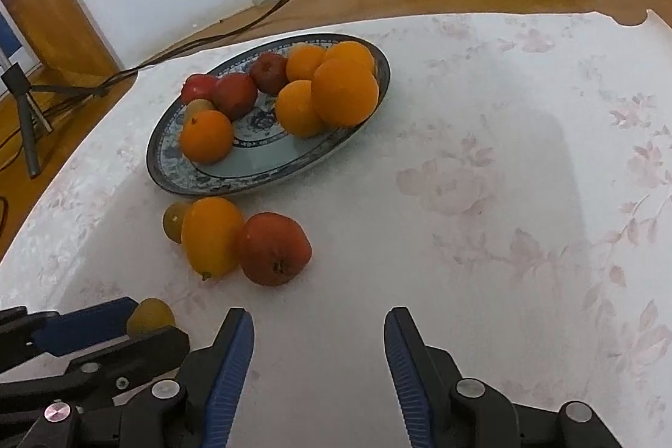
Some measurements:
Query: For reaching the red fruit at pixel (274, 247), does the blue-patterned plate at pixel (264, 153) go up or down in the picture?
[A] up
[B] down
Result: B
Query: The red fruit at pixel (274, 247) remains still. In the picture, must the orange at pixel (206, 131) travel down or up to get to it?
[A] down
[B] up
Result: A
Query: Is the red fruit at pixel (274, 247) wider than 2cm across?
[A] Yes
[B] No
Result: A
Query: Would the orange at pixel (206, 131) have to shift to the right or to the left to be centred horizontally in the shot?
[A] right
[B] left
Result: A
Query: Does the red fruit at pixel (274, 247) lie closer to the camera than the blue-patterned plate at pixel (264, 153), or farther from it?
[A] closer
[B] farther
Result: A
